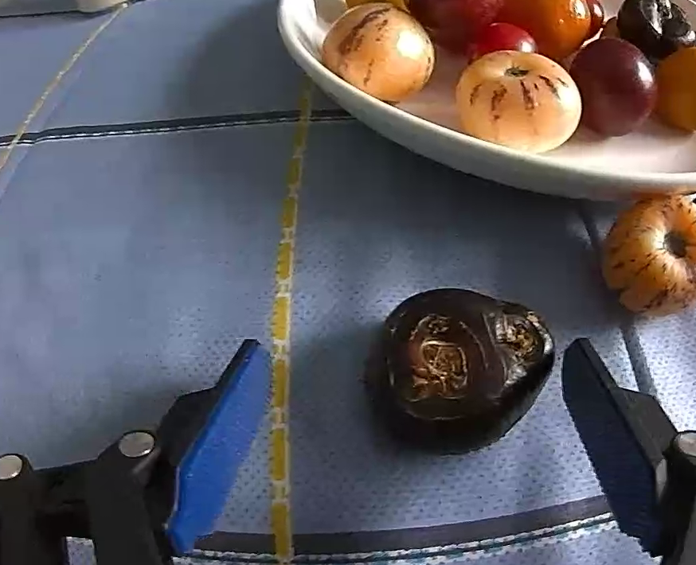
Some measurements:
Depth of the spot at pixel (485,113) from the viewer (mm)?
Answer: around 149 mm
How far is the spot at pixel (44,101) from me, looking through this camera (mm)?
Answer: around 224 mm
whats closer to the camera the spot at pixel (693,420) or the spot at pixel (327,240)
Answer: the spot at pixel (693,420)
